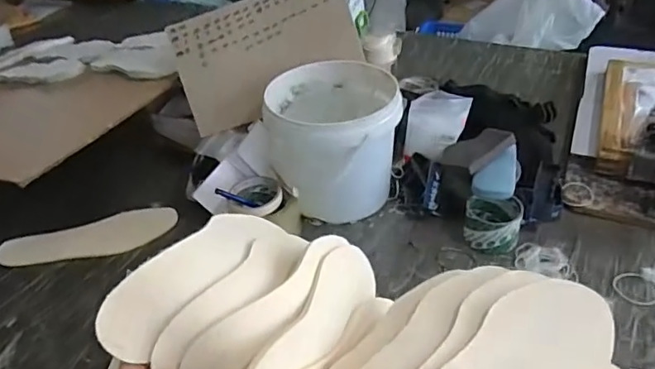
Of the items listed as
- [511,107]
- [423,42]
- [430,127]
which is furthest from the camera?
[423,42]

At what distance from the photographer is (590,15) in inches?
60.57

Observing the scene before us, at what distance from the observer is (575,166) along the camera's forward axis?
0.88 meters

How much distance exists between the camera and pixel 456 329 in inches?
17.33

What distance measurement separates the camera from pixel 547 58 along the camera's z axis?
1.21 m

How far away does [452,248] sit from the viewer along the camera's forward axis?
785 mm

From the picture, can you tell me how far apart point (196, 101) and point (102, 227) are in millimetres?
266

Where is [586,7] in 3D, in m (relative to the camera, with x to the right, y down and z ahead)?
(0.764, -0.523, 1.532)

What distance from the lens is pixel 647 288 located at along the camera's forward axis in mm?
695

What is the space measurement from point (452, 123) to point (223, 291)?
0.53 metres

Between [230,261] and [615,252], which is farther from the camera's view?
[615,252]

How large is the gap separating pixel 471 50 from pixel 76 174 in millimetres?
928

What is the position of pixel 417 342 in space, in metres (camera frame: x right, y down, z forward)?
(0.075, 0.133, 0.436)

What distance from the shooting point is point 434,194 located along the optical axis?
81.8 cm

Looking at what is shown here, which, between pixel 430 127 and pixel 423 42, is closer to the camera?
pixel 430 127

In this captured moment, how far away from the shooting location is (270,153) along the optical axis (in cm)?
84.7

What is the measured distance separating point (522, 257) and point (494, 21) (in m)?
1.10

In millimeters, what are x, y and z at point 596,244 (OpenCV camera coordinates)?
(395, 88, 762)

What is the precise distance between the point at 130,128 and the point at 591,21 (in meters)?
1.34

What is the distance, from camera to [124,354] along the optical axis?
0.39 m

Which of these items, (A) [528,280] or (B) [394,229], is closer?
(A) [528,280]

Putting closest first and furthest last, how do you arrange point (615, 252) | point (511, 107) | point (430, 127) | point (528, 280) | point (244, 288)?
1. point (244, 288)
2. point (528, 280)
3. point (615, 252)
4. point (430, 127)
5. point (511, 107)

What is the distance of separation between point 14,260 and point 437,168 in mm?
680
